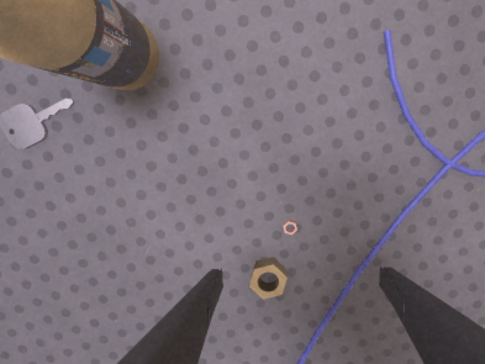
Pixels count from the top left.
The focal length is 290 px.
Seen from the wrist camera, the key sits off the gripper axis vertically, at 3.3 inches up.
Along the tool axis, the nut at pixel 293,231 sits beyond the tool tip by 2.6 inches.
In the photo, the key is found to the left of the gripper.
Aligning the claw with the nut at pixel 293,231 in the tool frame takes 0.0 inches to the left and 0.1 inches up.
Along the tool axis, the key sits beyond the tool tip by 2.5 inches.
